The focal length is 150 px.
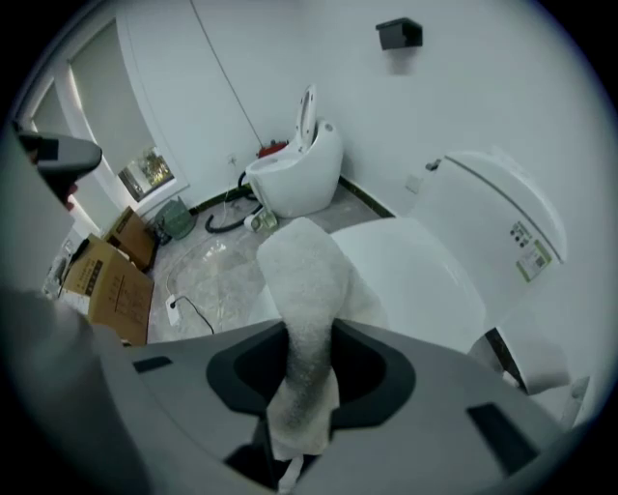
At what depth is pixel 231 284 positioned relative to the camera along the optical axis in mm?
792

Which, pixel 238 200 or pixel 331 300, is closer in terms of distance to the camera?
pixel 331 300

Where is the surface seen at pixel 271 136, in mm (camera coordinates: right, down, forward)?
(-398, -1097, 1193)

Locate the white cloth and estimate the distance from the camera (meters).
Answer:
(301, 279), 0.103 meters

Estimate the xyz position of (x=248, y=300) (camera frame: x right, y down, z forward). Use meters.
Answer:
(-0.344, 0.280, 0.723)

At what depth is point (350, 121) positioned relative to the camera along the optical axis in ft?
2.669

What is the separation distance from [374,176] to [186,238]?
169.9 centimetres

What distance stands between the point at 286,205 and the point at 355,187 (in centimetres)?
60.6

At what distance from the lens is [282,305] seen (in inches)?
3.87

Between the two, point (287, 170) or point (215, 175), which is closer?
point (287, 170)

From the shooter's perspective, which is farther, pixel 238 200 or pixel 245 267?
pixel 238 200

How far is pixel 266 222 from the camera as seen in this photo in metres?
1.007

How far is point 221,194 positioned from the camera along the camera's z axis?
1378 mm

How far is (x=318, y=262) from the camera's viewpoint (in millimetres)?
107

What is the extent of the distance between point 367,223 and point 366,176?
828 mm

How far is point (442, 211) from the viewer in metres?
0.298

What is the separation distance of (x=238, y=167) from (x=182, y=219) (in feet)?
2.496

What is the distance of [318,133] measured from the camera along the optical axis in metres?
0.685
